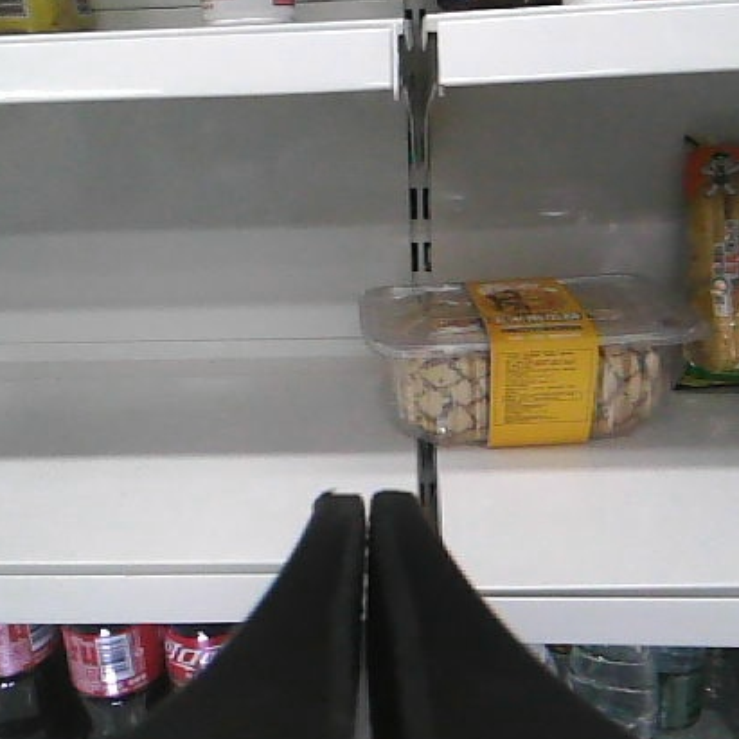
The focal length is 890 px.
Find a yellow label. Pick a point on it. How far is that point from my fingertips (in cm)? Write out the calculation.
Where the fingertips would meet: pixel (364, 555), depth ≈ 12.0 cm
Yellow label: pixel (542, 335), depth ≈ 60.1 cm
Forward = object depth - fingertip depth = 60.1 - 12.0 = 48.1 cm
Right of the fingertips ≈ 12.0 cm
Down from the fingertips ≈ -2.9 cm
Distance = √(forward² + right² + down²) = √(48.1² + 12.0² + (-2.9)²) = 49.7 cm
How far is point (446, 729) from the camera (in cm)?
6.6
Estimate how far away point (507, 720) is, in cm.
6.8
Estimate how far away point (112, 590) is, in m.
0.53
